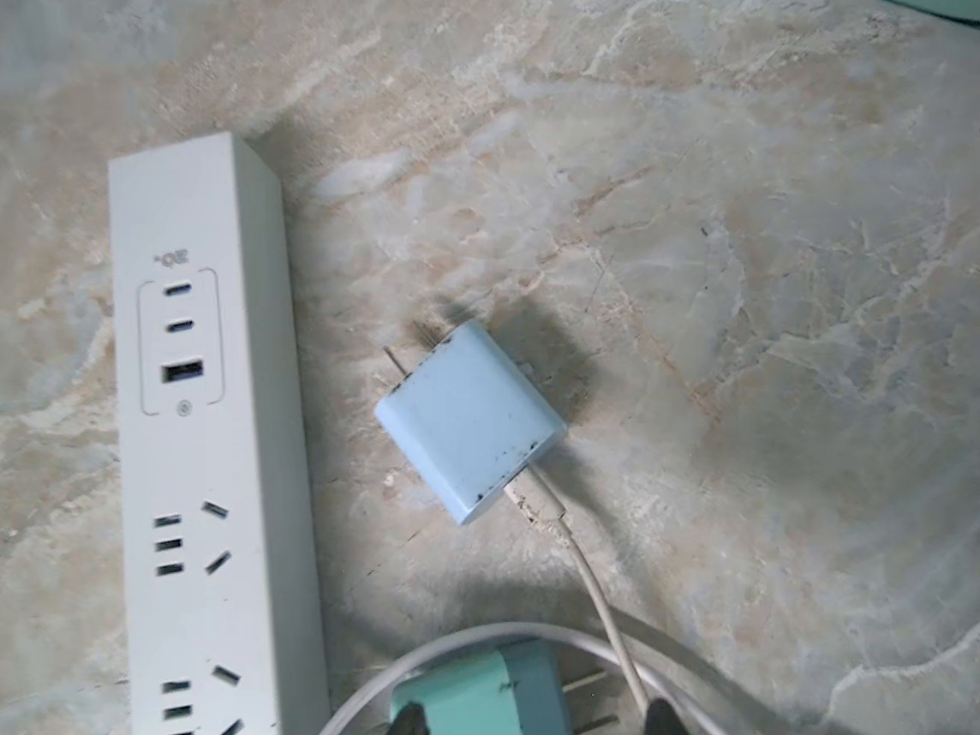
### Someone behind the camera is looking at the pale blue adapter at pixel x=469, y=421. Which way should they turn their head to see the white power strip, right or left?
left

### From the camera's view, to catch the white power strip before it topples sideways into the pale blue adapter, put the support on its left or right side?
right

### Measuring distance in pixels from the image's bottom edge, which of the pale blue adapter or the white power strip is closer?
the white power strip

